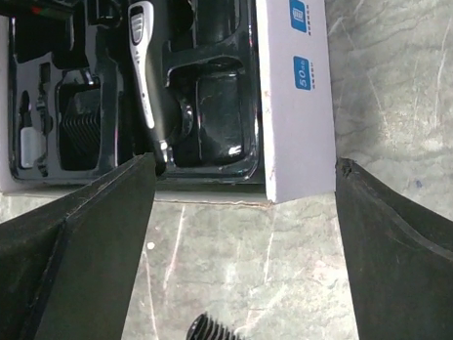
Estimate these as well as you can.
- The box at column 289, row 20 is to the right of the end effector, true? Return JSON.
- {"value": true}
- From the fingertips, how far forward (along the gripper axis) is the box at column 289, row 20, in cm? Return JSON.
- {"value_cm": 8.0}
